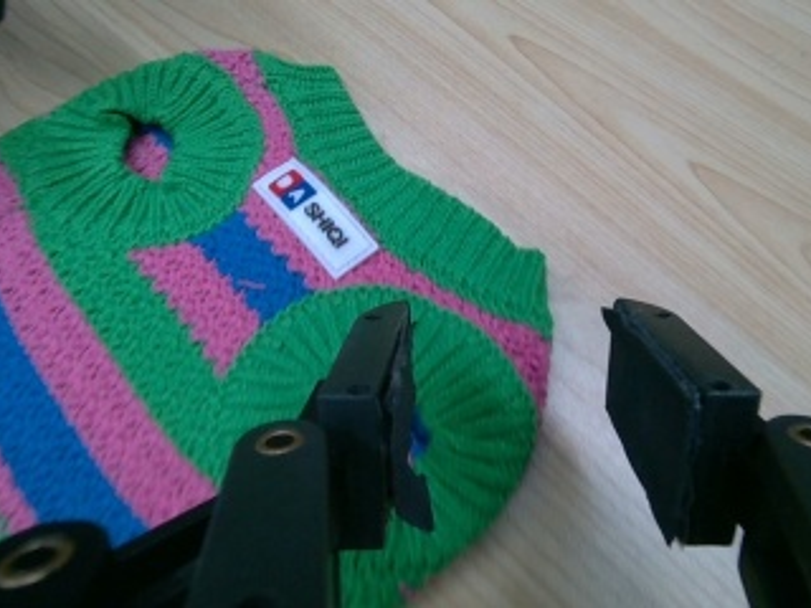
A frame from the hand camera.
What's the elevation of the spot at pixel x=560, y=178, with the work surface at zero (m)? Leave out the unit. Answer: 0.000
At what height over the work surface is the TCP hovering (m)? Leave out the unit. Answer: 0.024
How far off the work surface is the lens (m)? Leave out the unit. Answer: 0.127
